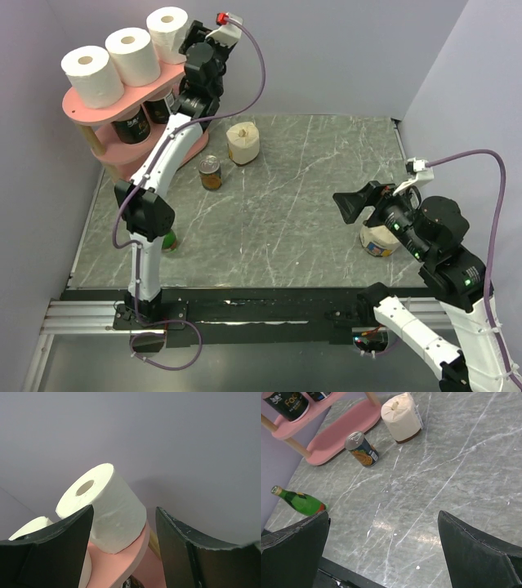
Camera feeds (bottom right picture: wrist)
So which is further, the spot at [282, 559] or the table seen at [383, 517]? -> The table seen at [383, 517] is more distant.
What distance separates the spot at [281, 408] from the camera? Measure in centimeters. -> 60.2 cm or so.
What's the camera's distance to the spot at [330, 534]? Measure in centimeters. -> Roughly 62.5 cm from the viewpoint.
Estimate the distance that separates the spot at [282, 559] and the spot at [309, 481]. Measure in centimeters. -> It's about 76.7 cm.
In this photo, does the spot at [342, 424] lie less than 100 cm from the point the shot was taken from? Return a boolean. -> true
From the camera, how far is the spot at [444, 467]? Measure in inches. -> 22.1 in or so.
